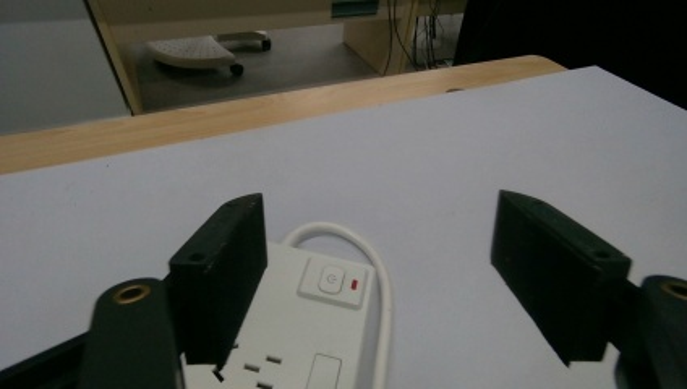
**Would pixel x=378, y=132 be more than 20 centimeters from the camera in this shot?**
Yes.

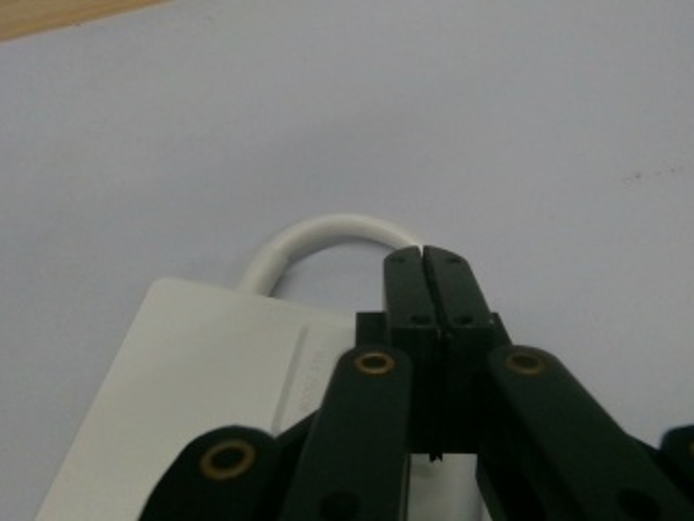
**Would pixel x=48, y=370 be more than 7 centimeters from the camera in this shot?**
Yes.

